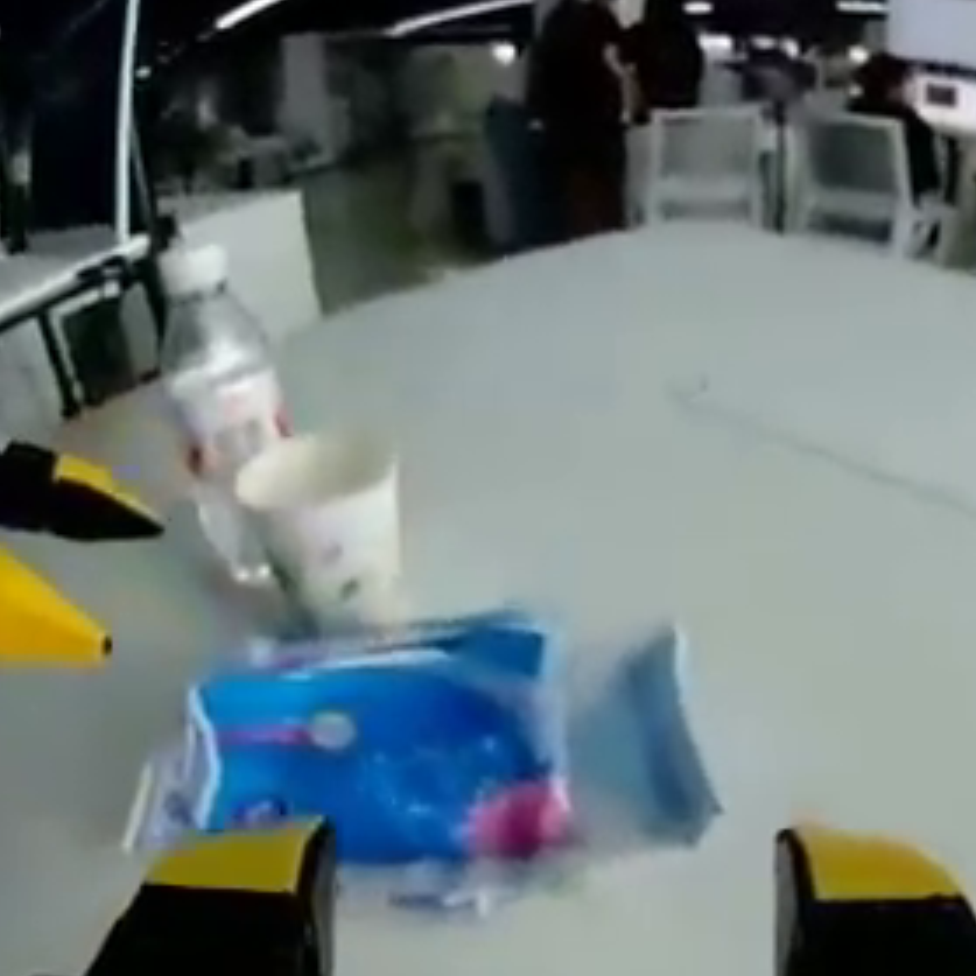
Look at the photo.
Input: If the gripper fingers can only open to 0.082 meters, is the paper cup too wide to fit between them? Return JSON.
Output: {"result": false}
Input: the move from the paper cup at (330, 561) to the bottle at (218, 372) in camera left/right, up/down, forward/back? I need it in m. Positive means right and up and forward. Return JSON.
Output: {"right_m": -0.062, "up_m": 0.085, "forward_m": 0.019}
